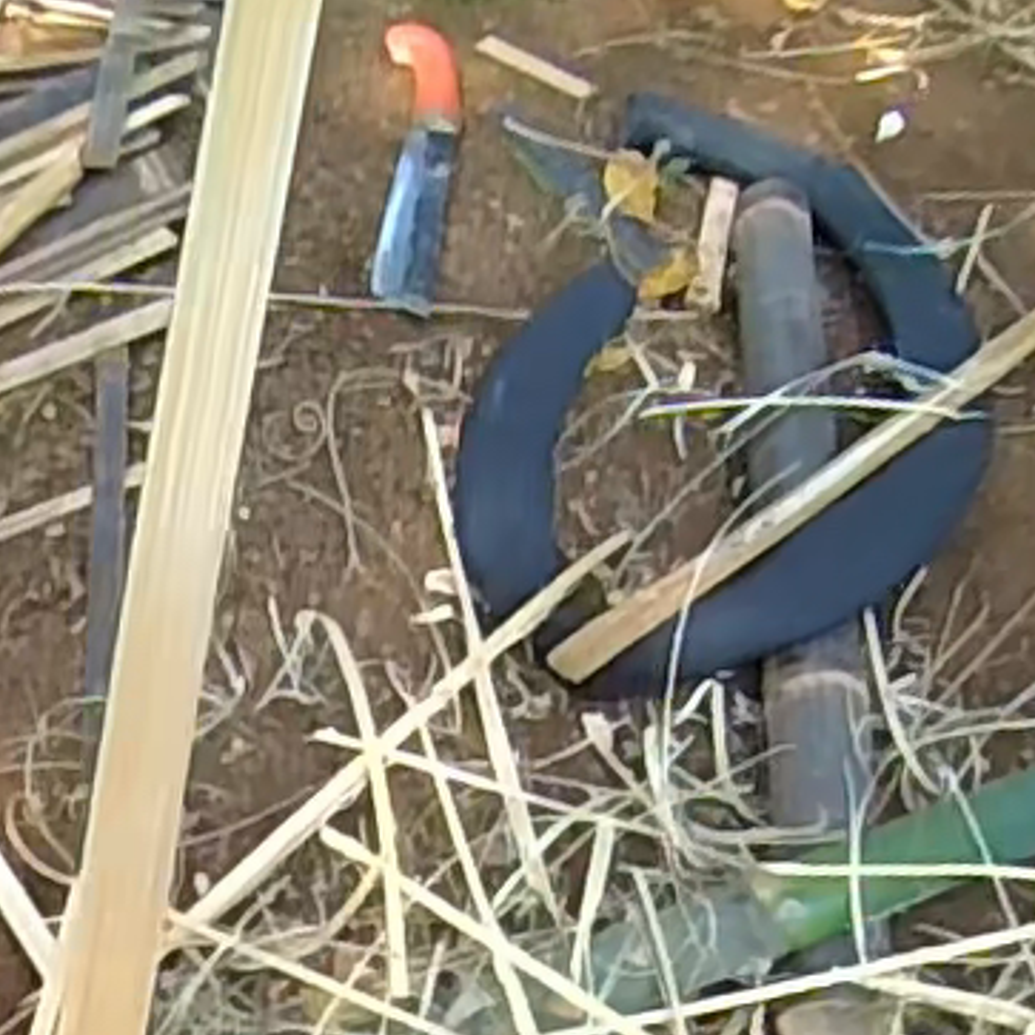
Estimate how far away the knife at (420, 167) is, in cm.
133.5
